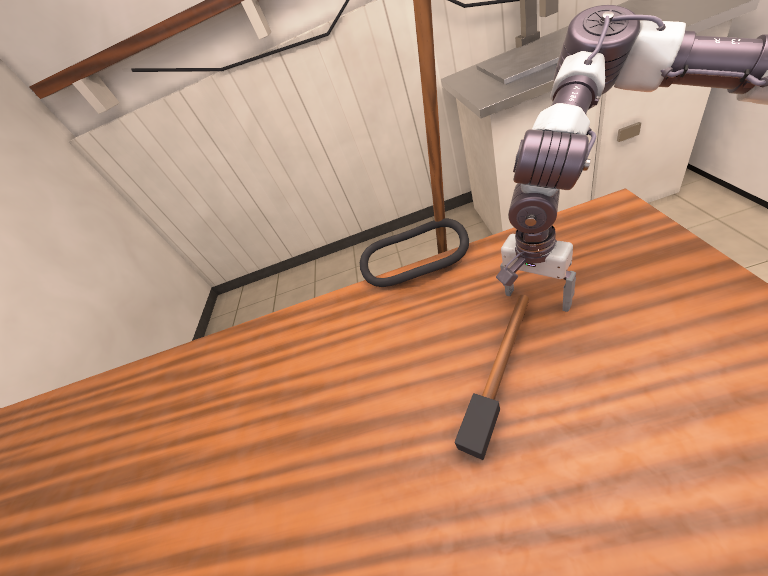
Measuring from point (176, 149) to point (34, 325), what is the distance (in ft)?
3.912

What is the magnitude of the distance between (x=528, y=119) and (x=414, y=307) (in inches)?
50.54

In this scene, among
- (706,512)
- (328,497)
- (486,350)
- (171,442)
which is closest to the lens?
(706,512)

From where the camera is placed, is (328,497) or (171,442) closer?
(328,497)

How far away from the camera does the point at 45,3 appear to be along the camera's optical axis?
5.298ft

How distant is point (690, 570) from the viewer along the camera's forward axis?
14.99 inches

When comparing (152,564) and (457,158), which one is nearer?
(152,564)

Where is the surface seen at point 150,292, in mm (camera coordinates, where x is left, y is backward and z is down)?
(1499, -2152, 29)

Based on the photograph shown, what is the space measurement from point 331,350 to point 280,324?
205 millimetres

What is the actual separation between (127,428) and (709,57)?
4.341ft

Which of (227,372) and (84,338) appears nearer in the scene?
(227,372)

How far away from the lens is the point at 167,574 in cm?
56.1

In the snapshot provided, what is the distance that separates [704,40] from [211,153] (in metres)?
2.278

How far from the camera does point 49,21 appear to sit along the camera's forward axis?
1.658 m

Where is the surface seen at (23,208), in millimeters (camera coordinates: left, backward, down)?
(1712, -1592, -378)

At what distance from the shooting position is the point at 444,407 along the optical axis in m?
0.603

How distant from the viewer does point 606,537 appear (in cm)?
42.1

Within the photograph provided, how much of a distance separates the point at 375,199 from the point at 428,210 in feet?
1.379

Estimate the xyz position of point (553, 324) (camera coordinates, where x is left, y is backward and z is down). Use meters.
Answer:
(-0.326, -0.645, 0.070)

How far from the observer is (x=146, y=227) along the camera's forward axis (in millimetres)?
2306

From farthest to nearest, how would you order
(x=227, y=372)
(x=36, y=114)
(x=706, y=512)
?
(x=36, y=114) → (x=227, y=372) → (x=706, y=512)

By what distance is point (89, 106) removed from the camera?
75.19 inches

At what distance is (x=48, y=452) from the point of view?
2.814 feet
